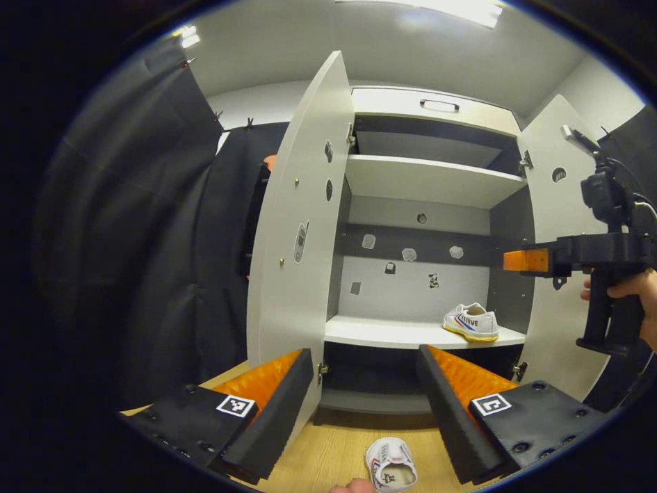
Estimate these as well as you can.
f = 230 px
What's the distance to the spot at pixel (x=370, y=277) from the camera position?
It's about 0.710 metres away.

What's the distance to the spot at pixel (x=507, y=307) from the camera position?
It's about 0.460 metres away.

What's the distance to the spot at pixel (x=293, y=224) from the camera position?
It's about 0.249 metres away.

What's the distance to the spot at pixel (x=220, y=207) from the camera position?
It's about 1.025 metres away.

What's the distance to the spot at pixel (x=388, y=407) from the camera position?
It's about 0.398 metres away.

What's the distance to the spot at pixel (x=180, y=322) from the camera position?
It's about 0.793 metres away.

